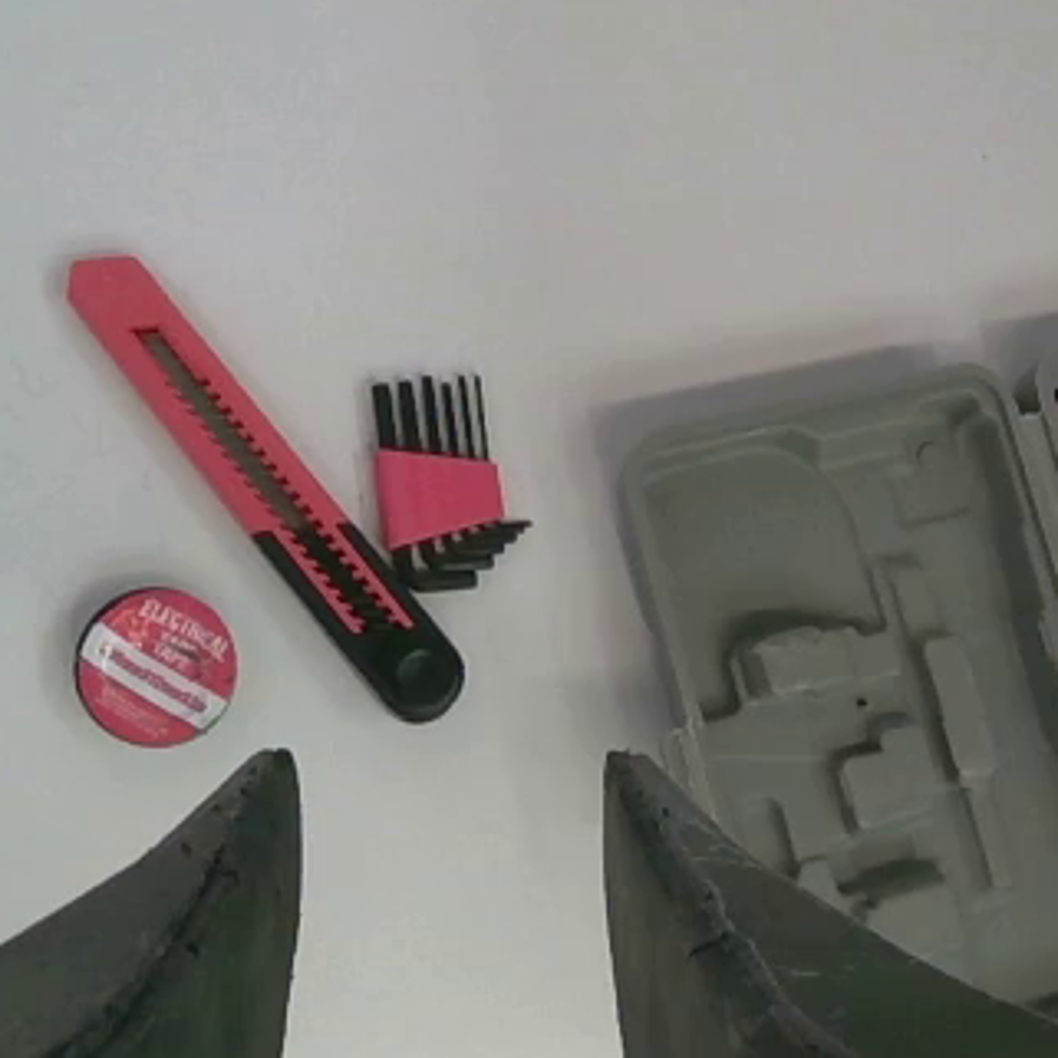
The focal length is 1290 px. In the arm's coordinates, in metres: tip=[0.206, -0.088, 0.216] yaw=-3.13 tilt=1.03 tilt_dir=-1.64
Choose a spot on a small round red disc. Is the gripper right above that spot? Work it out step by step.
Small round red disc: at (159, 664)
Spot straight below the gripper: (358, 804)
Offset right in the picture ≈ -0.054 m
Offset up in the picture ≈ 0.037 m
Picture right, in the arm's axes = (cos(yaw), sin(yaw)) = (cos(-3.13), sin(-3.13)) = (-1.000, -0.012)
Picture up, in the arm's axes = (-sin(yaw), cos(yaw)) = (0.012, -1.000)
Move = offset right × picture right + offset up × picture up = -0.054 × (-1.000, -0.012) + 0.037 × (0.012, -1.000) = (0.054, -0.036) m
Goal = tip + move = (0.206, -0.088) + (0.054, -0.036) = (0.260, -0.124) m
Distance to move = √(0.054² + (-0.036)²) = 0.065 m
Lined up (within 0.02 m)? 0.065 ≥ 0.02, so no
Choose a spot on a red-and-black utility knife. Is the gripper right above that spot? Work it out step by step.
Red-and-black utility knife: at (268, 486)
Spot straight below the gripper: (358, 804)
Offset right in the picture ≈ -0.026 m
Offset up in the picture ≈ 0.086 m
Picture right, in the arm's axes = (cos(yaw), sin(yaw)) = (cos(-3.13), sin(-3.13)) = (-1.000, -0.012)
Picture up, in the arm's axes = (-sin(yaw), cos(yaw)) = (0.012, -1.000)
Move = offset right × picture right + offset up × picture up = -0.026 × (-1.000, -0.012) + 0.086 × (0.012, -1.000) = (0.027, -0.086) m
Goal = tip + move = (0.206, -0.088) + (0.027, -0.086) = (0.233, -0.174) m
Distance to move = √(0.027² + (-0.086)²) = 0.090 m
Lined up (within 0.02 m)? 0.090 ≥ 0.02, so no
